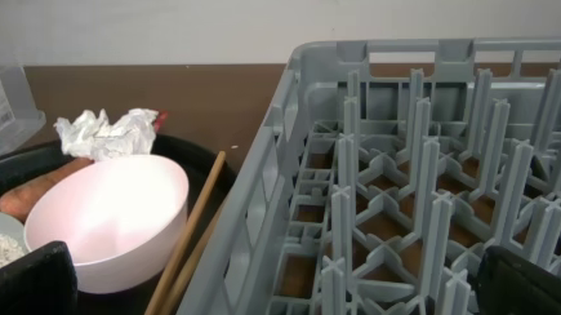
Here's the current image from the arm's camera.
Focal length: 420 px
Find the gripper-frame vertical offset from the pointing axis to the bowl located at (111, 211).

It's 15 centimeters down.

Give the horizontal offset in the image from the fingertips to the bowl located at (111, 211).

Should be 14 centimeters left.

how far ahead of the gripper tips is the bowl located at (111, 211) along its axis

The bowl located at (111, 211) is 22 centimeters ahead.

